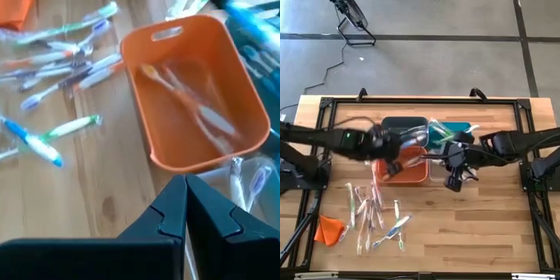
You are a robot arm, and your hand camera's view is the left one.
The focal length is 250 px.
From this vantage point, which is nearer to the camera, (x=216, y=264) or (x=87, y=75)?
(x=216, y=264)

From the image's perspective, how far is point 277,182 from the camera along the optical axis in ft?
0.90

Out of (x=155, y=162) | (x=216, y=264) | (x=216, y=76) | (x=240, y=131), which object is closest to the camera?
(x=216, y=264)

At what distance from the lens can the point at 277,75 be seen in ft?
1.15

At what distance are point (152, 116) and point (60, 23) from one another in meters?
0.25

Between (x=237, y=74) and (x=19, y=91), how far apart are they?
33.2 cm

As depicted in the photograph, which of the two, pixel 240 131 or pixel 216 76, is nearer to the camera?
pixel 240 131

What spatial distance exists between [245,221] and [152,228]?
24 millimetres

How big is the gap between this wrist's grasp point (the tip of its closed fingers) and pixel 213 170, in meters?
0.19

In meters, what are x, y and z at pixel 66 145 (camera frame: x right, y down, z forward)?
(-0.107, 0.007, 0.383)

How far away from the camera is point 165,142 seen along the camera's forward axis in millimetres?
359

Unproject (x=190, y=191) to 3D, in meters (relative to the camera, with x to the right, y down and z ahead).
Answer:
(0.018, 0.018, 0.085)

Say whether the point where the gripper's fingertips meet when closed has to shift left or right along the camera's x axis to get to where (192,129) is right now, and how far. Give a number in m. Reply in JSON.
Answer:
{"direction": "right", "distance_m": 0.055}

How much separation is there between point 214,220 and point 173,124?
1.004ft

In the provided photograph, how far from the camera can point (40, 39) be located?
439 mm

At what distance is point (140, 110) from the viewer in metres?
0.33

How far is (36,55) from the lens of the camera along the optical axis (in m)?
0.43

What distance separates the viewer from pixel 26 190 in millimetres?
366

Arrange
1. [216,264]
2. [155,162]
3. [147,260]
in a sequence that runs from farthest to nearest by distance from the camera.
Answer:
[155,162] → [216,264] → [147,260]

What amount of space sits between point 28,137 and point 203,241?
1.173ft

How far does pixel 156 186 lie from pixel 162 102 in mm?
125

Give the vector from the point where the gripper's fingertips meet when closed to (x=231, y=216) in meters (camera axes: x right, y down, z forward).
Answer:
(0.003, 0.002, -0.042)

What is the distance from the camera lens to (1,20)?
17.86 inches

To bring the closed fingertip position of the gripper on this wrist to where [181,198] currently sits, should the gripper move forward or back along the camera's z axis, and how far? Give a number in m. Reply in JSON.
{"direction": "back", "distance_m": 0.029}

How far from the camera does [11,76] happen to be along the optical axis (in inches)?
16.70

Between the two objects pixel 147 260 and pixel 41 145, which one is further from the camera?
pixel 41 145

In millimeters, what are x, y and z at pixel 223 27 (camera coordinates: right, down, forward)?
(113, -151, 329)
